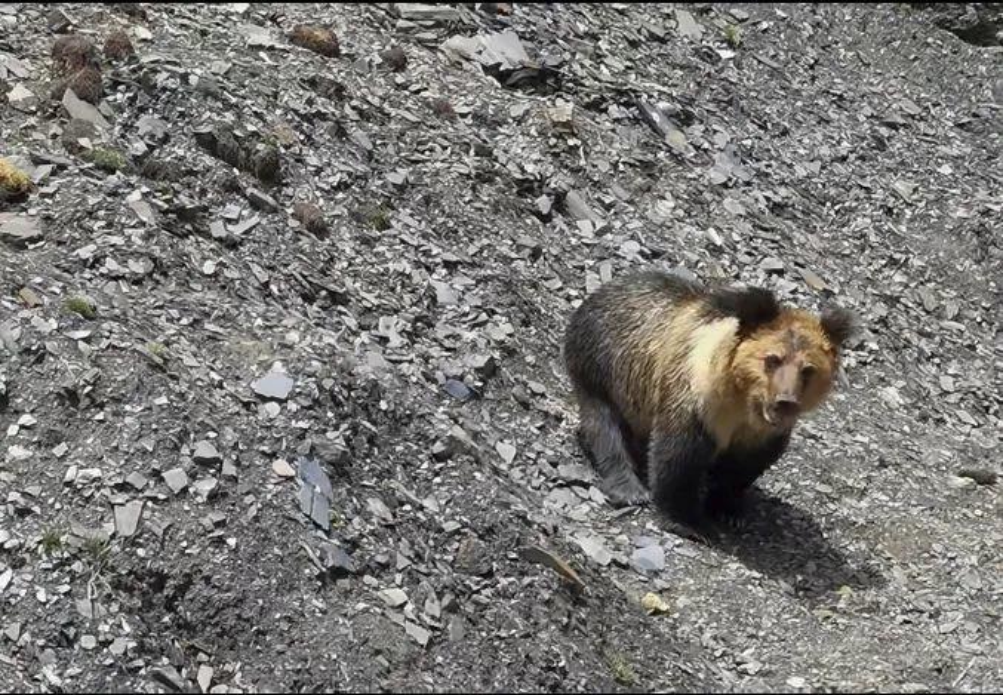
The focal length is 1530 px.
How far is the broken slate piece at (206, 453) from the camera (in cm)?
985.9
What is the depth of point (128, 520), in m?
9.438
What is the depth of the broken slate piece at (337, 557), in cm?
945.3
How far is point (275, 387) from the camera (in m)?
10.516
